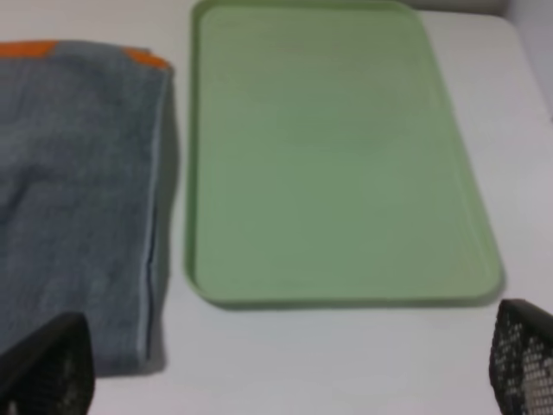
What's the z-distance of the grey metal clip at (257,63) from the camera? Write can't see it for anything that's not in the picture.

can't see it

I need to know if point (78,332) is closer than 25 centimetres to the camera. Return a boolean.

true

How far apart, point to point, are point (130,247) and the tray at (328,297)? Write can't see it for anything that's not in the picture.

16.5 centimetres

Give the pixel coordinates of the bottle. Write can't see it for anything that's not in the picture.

can't see it

